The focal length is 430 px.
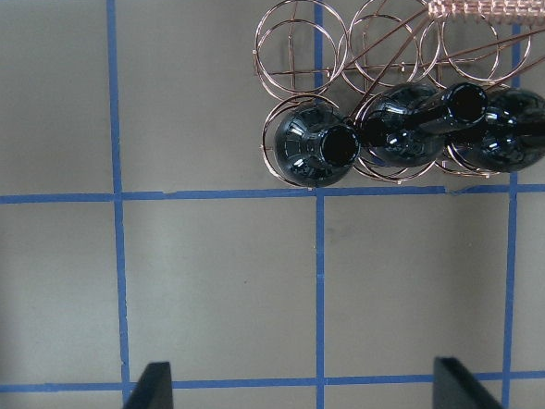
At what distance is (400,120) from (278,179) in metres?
0.20

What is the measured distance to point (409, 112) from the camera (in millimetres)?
336

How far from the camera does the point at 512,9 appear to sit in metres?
0.20

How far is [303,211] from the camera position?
20.51 inches

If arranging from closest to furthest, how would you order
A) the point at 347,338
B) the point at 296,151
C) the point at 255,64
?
the point at 296,151 < the point at 255,64 < the point at 347,338

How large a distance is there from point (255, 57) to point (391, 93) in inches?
7.32

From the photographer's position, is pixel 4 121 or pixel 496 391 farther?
pixel 496 391

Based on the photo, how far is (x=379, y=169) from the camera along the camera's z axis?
0.52 meters

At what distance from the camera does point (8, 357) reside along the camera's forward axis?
1.731ft

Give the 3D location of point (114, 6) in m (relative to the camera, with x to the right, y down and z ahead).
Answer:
(-0.184, -0.231, 0.497)

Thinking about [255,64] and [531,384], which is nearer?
[255,64]

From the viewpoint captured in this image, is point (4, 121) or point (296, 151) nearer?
point (296, 151)

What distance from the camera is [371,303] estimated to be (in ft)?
1.75

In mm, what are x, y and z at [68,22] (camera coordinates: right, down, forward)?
(-238, -212, 497)

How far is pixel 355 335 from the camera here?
53.5cm

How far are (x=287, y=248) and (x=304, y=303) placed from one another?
2.84 inches

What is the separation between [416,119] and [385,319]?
300 mm

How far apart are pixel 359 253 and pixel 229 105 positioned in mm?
238

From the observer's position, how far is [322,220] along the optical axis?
20.57 inches

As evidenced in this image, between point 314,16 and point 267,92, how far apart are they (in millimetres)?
104

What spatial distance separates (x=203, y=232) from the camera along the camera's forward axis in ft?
1.71

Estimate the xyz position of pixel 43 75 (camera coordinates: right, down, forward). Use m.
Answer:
(-0.269, -0.152, 0.501)

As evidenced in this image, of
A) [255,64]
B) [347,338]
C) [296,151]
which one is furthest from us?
[347,338]
